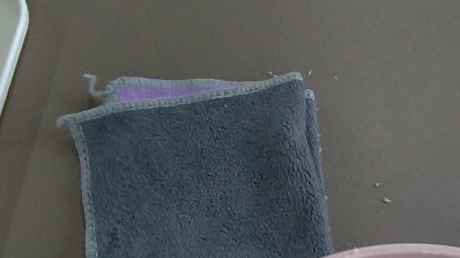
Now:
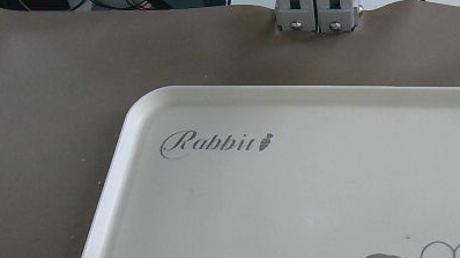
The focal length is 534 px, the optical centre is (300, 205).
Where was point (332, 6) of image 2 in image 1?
out of view
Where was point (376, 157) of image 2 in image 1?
out of view
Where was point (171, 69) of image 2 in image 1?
out of view
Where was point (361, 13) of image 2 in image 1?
out of view
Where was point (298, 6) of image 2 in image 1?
out of view
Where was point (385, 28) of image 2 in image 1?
out of view
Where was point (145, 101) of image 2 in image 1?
out of view
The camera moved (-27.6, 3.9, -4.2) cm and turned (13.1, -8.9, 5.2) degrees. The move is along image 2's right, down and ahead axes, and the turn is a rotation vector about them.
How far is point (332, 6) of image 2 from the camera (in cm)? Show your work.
Same point in image 1: out of view, so can't triangulate
Depth by eye ≈ 43.2 cm
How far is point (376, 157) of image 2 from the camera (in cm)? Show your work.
Same point in image 1: out of view, so can't triangulate
Depth by eye ≈ 39.0 cm
